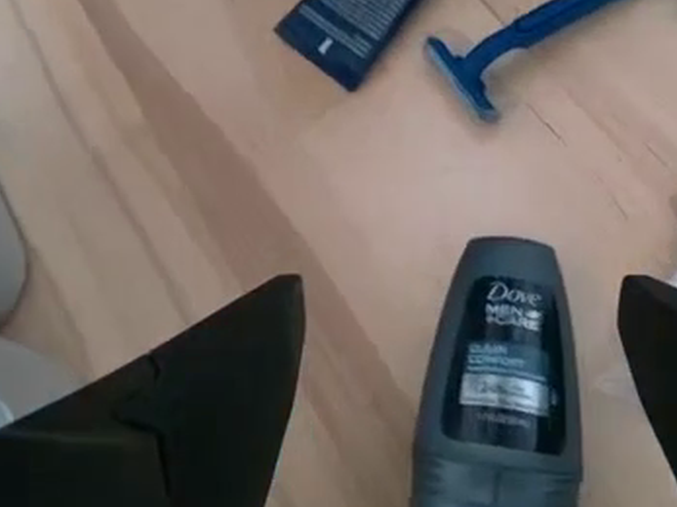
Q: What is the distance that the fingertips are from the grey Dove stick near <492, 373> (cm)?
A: 6.8 cm.
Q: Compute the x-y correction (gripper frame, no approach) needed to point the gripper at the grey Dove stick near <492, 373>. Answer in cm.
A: Right 1.2 cm, then down 4.7 cm.
